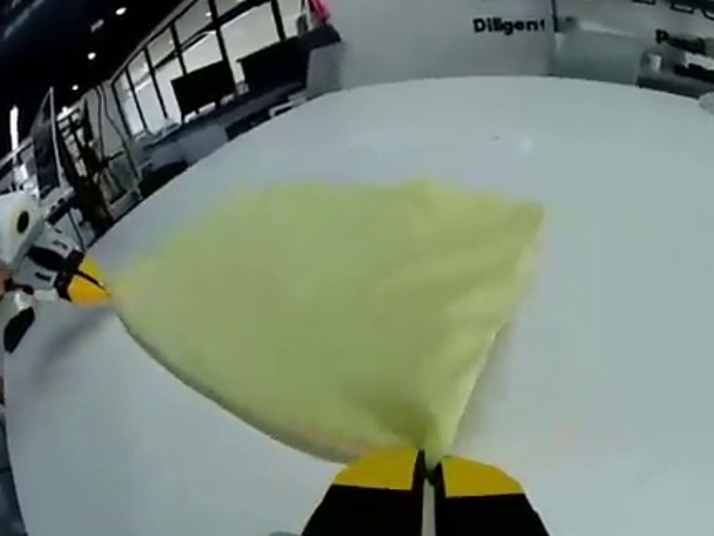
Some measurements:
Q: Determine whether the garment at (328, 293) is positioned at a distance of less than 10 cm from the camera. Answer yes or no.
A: No.
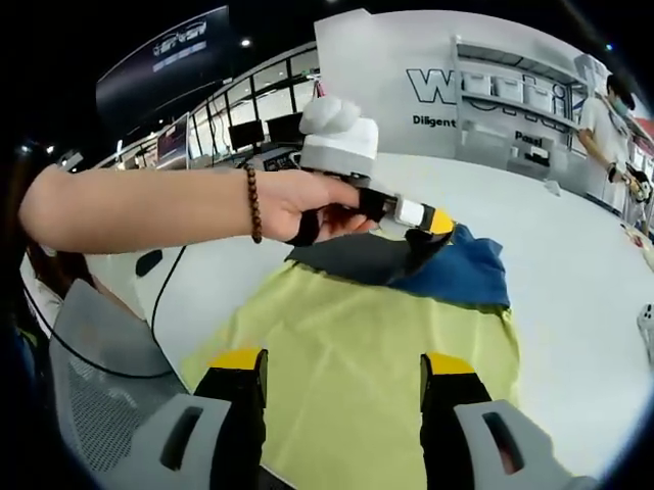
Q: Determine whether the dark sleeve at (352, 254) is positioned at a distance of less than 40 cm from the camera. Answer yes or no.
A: Yes.
